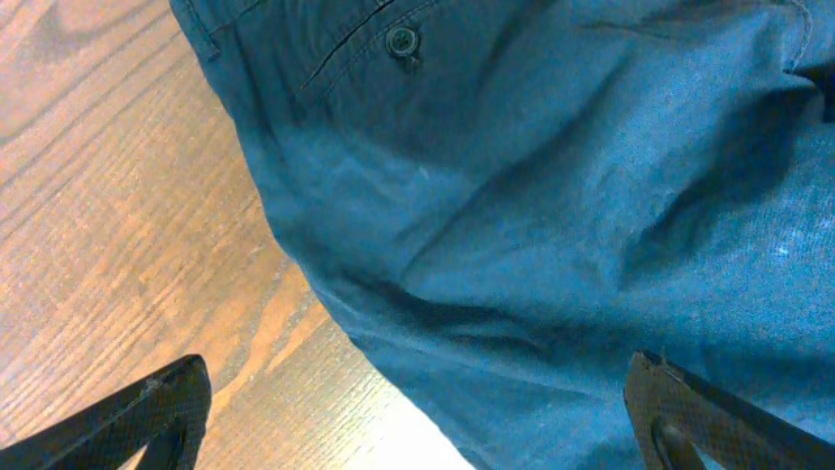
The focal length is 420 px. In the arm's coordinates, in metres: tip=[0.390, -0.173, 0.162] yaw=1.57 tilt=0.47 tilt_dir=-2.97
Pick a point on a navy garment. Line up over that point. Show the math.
Navy garment: at (543, 163)
Going straight down, the gripper lands at: (436, 310)
Error right in the image ≈ 0.048 m
Error up in the image ≈ 0.067 m
Image right, in the arm's axes = (cos(yaw), sin(yaw)) = (cos(1.57), sin(1.57)) = (0.001, 1.000)
Image up, in the arm's axes = (-sin(yaw), cos(yaw)) = (-1.000, 0.001)
Move = error right × image right + error up × image up = 0.048 × (0.001, 1.000) + 0.067 × (-1.000, 0.001) = (-0.067, 0.048) m
Goal = tip + move = (0.390, -0.173) + (-0.067, 0.048) = (0.323, -0.125) m
Distance to move = √((-0.067)² + 0.048²) = 0.082 m
Lined up already (within 0.02 m)? 0.082 ≥ 0.02, so no
